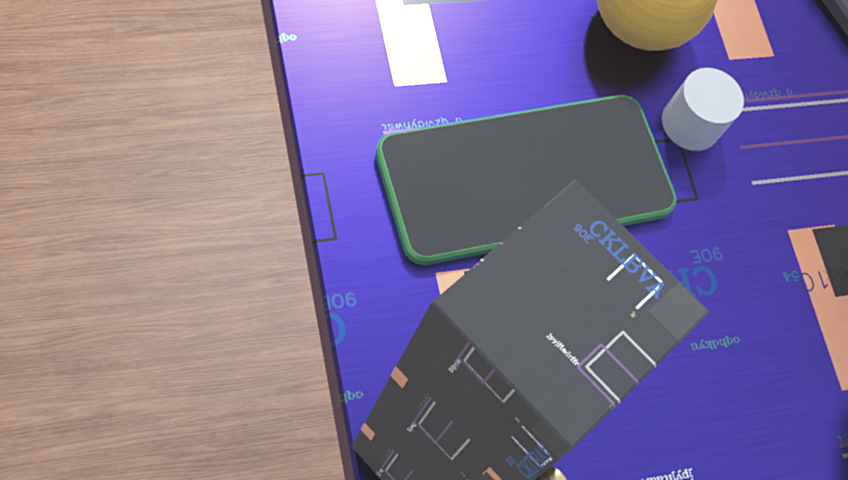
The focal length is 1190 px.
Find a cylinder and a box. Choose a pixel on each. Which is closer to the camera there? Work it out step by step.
Cylinder: at (702, 109), depth ≈ 61.1 cm
Box: at (528, 350), depth ≈ 36.9 cm
Compare the depths: 36.9 < 61.1
Closer: box
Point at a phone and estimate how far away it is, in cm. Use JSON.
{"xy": [517, 173], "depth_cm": 60.0}
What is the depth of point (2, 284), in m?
1.334
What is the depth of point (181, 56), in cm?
149.4
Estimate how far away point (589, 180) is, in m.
0.607
